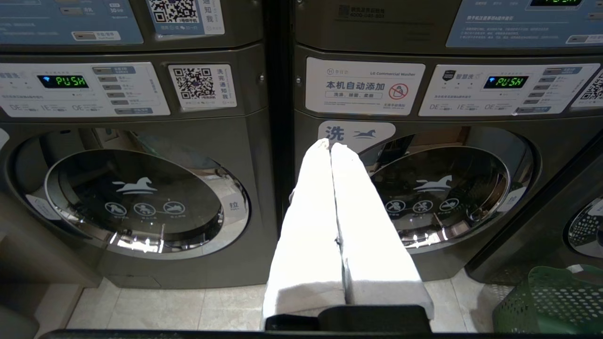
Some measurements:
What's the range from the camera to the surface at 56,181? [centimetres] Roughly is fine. about 72 centimetres
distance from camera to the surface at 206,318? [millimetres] about 1159 millimetres
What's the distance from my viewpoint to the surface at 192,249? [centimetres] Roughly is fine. about 95 centimetres
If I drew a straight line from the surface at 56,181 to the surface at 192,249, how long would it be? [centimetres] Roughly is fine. about 39 centimetres
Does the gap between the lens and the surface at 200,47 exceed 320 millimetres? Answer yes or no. yes
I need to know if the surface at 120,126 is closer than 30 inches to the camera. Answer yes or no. yes
